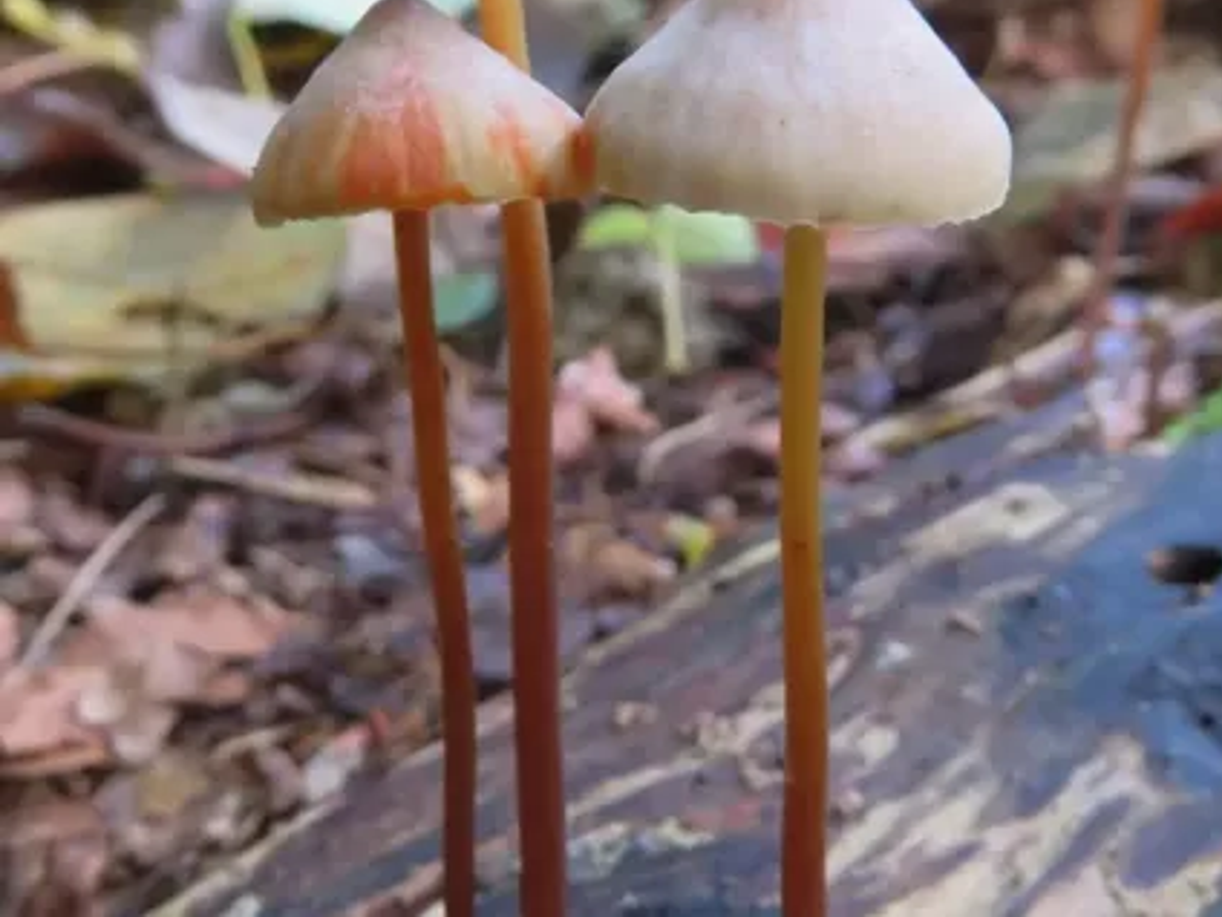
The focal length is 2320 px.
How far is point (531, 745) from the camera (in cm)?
14.4
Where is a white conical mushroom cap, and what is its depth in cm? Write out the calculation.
Pixel: (802, 96)
Edges: (609, 79), (1004, 122)
Size in pixels = sqrt((1004 - 609)^2 + (122 - 79)^2) = 397 px
Actual size ≈ 2.2 cm
Distance from the camera = focal length * actual size / size in pixels = 2320 * 2.2 / 397 = 12.9 cm
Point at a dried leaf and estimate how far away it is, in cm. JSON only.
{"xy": [1160, 131], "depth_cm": 26.8}
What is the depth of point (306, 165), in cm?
13.3
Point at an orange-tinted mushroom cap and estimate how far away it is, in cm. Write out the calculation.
Pixel: (416, 125)
Edges: (266, 142), (574, 113)
Size in pixels = sqrt((574 - 266)^2 + (142 - 113)^2) = 309 px
Actual size ≈ 1.8 cm
Distance from the camera = focal length * actual size / size in pixels = 2320 * 1.8 / 309 = 13.5 cm
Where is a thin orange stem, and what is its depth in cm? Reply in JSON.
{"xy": [1128, 136], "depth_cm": 21.6}
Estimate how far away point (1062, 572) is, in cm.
17.4
